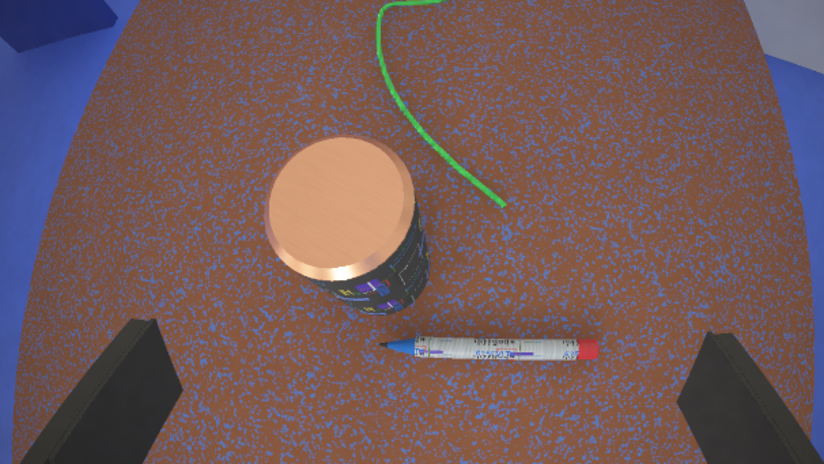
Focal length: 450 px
**Find: distance between gripper tips and the marker.
(A) 7.7 in
(B) 15.4 in**
A

**fingertips to the can under 3 in?
(A) Yes
(B) No**
B

**How far ahead of the fingertips, along the approach axis, is the surface at column 188, row 123?
(A) 11.4 in
(B) 3.1 in
(C) 5.9 in**
A

**Could you work out how far sideways the hand must move to line up with the surface at column 375, row 195?
(A) left 0.9 in
(B) right 0.9 in**
A

**4.7 in forward along the gripper axis — would that still leave it short of the surface at column 677, row 127?
(A) No
(B) Yes**
B

